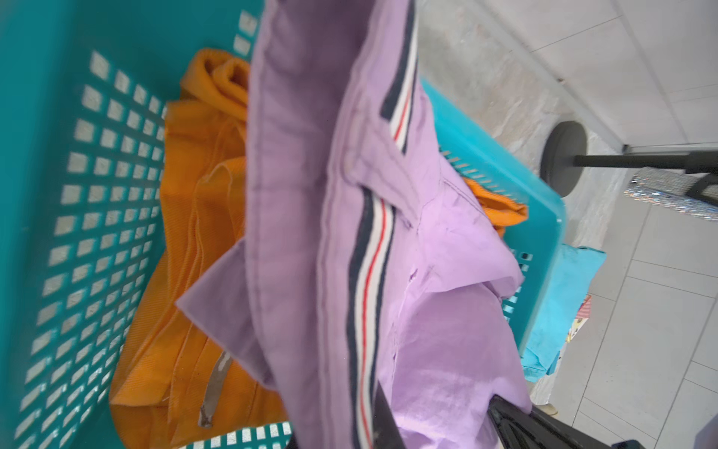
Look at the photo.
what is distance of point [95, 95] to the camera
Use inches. 3.5 inches
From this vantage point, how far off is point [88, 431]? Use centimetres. 16.2 centimetres
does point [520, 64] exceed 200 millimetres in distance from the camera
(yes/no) Yes
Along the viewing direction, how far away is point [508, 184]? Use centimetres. 22.0 centimetres
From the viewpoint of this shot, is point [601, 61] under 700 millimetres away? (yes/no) Yes
